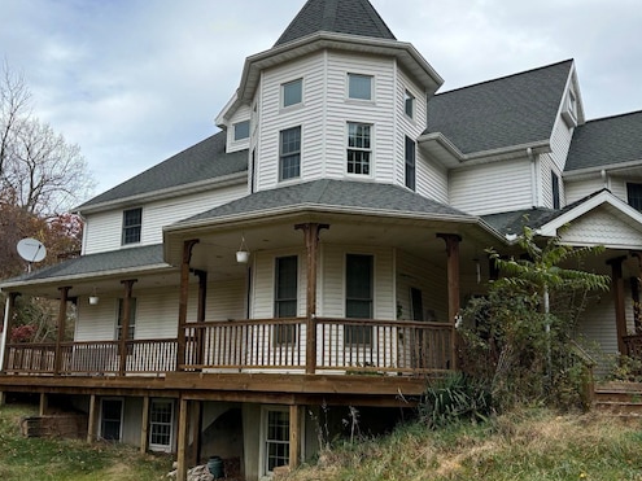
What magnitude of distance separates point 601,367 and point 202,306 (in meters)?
9.12

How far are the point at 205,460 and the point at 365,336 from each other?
16.1 feet

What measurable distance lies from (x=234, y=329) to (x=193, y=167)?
884 centimetres

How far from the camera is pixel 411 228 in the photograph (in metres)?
10.9

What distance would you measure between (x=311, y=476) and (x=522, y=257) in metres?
6.57

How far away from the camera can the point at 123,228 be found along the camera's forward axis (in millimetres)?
18861

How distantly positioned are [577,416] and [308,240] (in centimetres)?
488

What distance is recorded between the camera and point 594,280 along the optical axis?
35.1 ft

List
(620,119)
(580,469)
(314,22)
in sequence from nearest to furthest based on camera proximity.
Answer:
(580,469)
(314,22)
(620,119)

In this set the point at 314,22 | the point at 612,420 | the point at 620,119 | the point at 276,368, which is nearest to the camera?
the point at 612,420

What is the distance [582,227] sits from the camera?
39.4ft

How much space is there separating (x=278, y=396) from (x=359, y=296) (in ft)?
9.74

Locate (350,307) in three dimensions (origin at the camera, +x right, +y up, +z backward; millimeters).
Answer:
(580, -1322, -11950)

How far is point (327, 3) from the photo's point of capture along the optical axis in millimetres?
14567

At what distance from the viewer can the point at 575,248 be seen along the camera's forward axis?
1215cm

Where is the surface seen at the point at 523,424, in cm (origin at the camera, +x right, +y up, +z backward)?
(278, -254, -842)

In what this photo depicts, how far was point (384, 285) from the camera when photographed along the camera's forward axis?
12078 mm

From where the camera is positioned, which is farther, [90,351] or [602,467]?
[90,351]

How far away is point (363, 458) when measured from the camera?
28.4 feet

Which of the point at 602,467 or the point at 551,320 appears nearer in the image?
the point at 602,467

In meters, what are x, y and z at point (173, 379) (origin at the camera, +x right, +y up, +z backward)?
(-2.68, -2.51, -10.91)

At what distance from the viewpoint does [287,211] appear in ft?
33.2

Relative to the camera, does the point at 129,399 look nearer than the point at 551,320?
No
